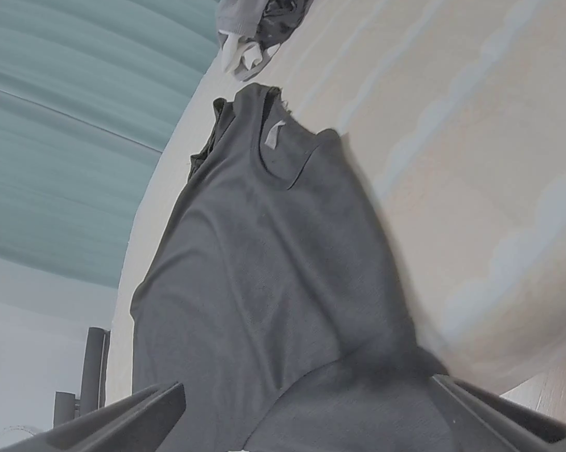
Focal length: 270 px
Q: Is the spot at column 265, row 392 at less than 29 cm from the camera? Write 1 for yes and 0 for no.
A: 1
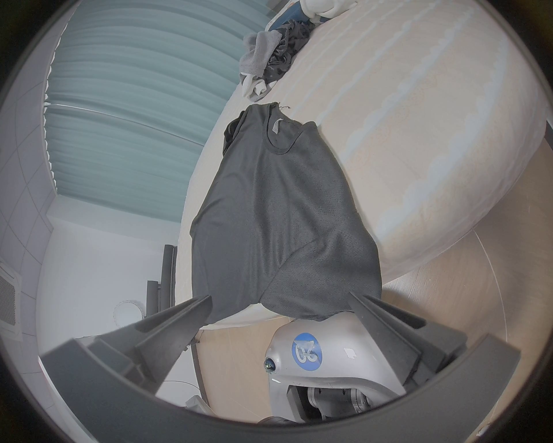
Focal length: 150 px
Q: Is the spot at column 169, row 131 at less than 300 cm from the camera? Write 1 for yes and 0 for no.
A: 1
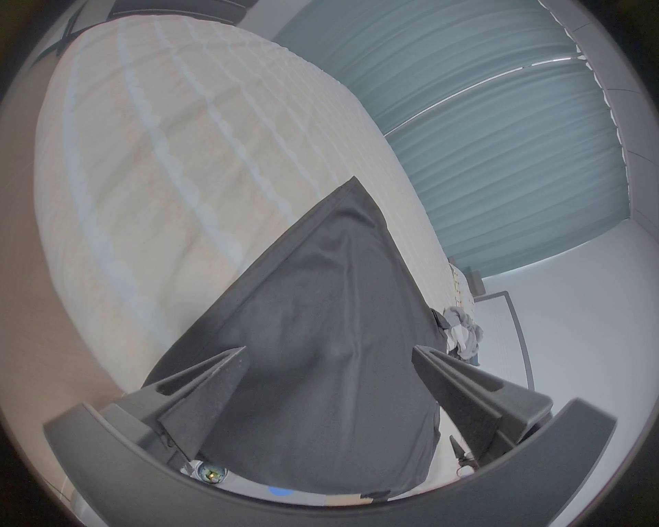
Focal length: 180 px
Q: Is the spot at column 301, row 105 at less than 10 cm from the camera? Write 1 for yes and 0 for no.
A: 0
